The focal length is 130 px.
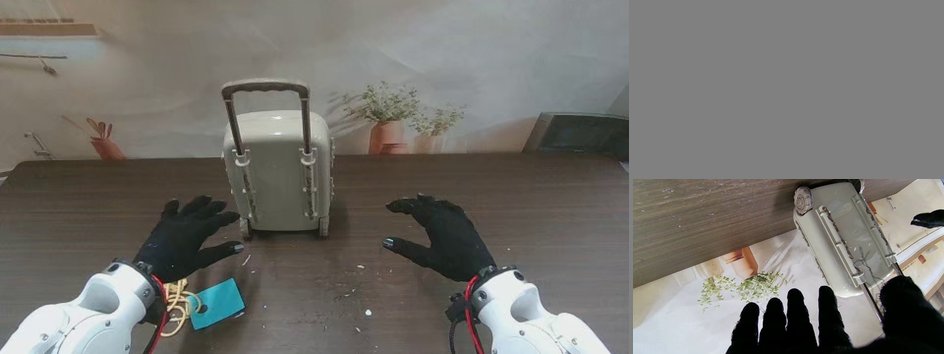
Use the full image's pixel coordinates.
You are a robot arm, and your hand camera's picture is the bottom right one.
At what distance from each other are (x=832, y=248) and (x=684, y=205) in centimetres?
28.3

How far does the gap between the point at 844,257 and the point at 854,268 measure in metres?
0.030

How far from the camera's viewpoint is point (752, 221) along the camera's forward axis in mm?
350

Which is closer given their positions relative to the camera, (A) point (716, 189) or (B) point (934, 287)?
(A) point (716, 189)

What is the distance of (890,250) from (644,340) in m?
0.695

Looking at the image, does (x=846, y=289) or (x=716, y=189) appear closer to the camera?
(x=716, y=189)

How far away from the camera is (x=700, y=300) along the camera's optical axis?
42.6 centimetres

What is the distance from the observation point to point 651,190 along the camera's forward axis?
0.166 metres

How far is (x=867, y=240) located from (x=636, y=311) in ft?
2.146

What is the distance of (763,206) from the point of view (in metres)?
0.309

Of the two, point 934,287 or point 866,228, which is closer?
point 866,228

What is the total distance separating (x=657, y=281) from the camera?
0.405m

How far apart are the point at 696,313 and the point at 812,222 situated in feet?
1.425

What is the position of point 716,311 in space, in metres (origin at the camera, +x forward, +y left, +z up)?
(0.431, 0.230, -0.139)

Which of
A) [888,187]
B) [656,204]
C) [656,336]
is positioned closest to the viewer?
[656,204]

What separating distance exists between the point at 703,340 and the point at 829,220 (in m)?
0.487

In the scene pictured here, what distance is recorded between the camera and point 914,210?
2.130ft

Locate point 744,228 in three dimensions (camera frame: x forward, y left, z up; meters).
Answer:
(0.360, 0.117, 0.111)

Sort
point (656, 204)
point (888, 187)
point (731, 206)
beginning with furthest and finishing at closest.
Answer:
point (888, 187), point (731, 206), point (656, 204)

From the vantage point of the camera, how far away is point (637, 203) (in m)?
0.173

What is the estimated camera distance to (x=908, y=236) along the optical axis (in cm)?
63.8

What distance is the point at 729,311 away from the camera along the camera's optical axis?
441 millimetres

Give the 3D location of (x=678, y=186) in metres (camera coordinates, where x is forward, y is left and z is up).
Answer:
(0.178, 0.148, 0.113)
